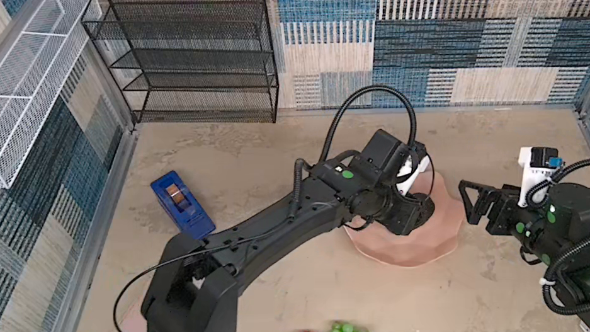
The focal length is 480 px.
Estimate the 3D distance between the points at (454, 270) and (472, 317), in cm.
9.4
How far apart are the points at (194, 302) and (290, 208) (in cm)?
15.0
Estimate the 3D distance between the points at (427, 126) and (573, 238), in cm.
63.1
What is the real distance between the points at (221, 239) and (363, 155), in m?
0.250
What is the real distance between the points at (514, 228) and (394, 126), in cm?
54.2
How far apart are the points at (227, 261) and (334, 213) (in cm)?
15.4
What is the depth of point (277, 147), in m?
1.154
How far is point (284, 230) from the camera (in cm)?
54.8
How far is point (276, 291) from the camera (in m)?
0.934
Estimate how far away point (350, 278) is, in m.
0.945
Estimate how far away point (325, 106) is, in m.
1.267
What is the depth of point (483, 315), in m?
0.901
